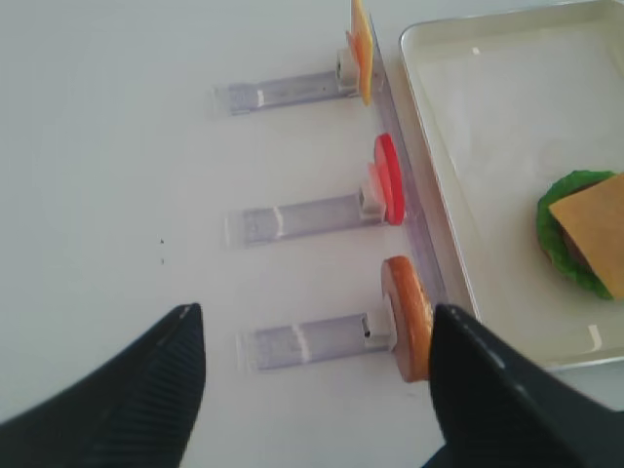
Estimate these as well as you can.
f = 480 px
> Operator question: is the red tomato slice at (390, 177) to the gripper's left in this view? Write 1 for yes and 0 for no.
0
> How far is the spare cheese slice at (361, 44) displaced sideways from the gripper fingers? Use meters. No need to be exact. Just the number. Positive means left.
-0.05
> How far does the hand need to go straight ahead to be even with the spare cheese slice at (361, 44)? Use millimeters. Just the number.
366
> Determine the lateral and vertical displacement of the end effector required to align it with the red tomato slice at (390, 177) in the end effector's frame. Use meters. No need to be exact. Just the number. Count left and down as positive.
-0.06, 0.04
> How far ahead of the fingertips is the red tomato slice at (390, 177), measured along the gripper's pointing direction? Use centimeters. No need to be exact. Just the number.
27
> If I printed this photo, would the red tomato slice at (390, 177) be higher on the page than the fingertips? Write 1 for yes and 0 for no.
1
